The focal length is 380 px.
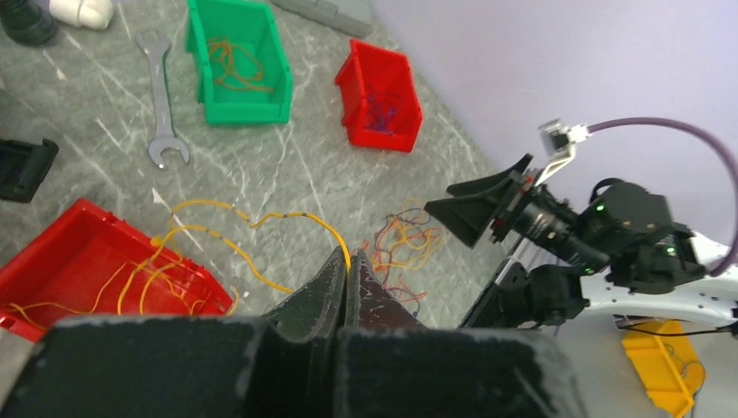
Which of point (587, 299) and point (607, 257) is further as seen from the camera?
point (587, 299)

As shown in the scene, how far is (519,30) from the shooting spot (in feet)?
2.299

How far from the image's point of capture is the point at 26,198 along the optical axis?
28.3 centimetres

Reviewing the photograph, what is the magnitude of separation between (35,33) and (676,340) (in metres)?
1.198

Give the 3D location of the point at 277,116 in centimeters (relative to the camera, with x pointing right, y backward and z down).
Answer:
(-13.5, -55.6, -14.1)

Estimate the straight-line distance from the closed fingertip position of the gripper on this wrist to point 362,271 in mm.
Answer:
36

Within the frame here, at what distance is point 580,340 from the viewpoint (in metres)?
0.750

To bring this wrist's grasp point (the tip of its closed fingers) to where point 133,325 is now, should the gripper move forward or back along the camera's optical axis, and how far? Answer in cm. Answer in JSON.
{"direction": "back", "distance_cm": 11.5}

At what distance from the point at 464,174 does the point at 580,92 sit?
0.257 m

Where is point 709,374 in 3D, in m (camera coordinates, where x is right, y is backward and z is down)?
(0.858, -0.935, 0.410)

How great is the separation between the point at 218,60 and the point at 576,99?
63.3cm

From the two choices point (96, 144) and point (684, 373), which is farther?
point (684, 373)

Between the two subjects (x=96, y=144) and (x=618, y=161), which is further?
(x=618, y=161)

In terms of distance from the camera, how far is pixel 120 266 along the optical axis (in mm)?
415

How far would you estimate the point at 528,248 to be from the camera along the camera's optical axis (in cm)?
78.2

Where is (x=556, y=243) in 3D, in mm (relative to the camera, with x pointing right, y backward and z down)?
(216, -429, 37)

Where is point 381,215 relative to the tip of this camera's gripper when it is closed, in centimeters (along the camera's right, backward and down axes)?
(2.9, -47.9, -1.1)

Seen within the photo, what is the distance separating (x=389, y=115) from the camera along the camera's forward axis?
699mm

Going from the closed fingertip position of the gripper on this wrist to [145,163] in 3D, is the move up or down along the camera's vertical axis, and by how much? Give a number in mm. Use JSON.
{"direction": "up", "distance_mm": 79}

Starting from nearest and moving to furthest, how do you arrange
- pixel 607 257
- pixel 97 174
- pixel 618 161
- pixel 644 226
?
pixel 644 226
pixel 607 257
pixel 97 174
pixel 618 161

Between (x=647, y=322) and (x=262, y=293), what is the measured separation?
2.647ft

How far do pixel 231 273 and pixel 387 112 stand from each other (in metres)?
0.406

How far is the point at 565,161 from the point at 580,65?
372 millimetres

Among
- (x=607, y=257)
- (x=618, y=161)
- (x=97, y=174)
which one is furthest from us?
(x=618, y=161)

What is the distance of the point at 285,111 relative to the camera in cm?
55.9

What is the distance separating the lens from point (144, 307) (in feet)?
1.352

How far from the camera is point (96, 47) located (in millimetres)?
499
